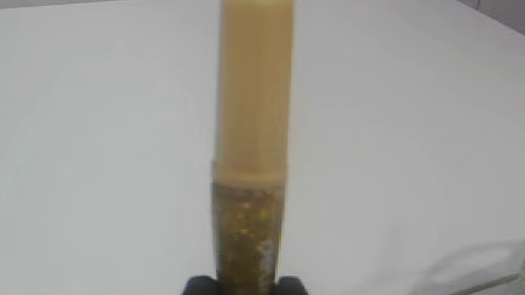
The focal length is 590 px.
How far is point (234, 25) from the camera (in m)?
0.098
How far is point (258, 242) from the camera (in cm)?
10.8
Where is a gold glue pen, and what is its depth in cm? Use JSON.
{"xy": [255, 38], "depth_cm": 9.7}
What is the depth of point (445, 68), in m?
0.666
